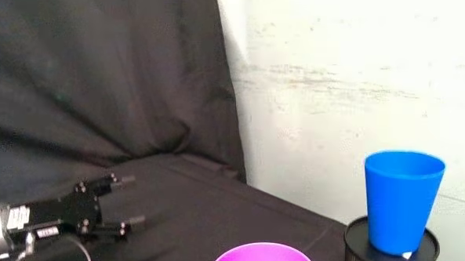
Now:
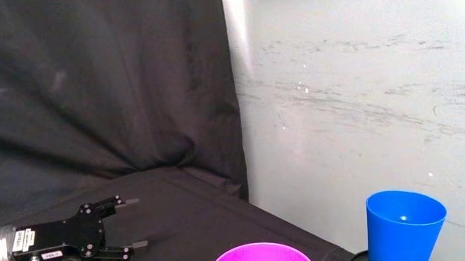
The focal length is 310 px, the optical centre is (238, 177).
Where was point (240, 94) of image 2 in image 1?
[235, 80]
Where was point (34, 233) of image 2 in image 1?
[28, 210]
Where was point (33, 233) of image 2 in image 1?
[28, 210]
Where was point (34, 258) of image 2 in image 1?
[30, 235]
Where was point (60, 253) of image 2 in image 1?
[56, 230]
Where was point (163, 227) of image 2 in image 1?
[161, 210]
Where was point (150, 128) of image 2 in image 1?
[145, 114]
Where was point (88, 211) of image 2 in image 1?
[83, 189]
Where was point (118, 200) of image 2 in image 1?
[113, 178]
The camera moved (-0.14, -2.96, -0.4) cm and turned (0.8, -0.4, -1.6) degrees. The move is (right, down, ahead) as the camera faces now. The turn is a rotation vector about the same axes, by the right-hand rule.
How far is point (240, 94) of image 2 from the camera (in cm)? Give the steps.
In image 1: (235, 80)
Lens distortion: small
With the camera's turn undone = (235, 80) rotated by (-0.8, 0.4, 1.6) degrees = (240, 85)
Disparity in y = 85 - 94 = -9 px, too small to triangulate
Depth by eye ≈ 100.4 cm
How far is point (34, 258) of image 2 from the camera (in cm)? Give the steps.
In image 1: (30, 235)
Lens distortion: small
With the camera's turn undone = (30, 235) rotated by (-0.8, 0.4, 1.6) degrees = (31, 233)
Disparity in y = 233 - 258 = -25 px
Pixels from centre = 233 - 177 = 56 px
Depth = (focal length × move down - pixels from centre × move ahead) / disparity = (310 × (-2.96) - 56 × (-0.4)) / (-25) = (-917.6 - (-22.4)) / (-25) = -895.2 / (-25) = 35.8 cm
